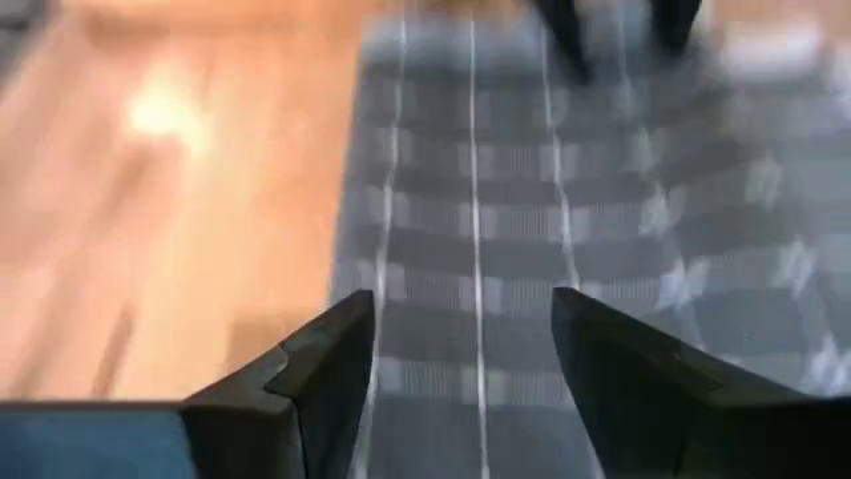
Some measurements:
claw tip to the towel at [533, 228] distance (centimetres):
8
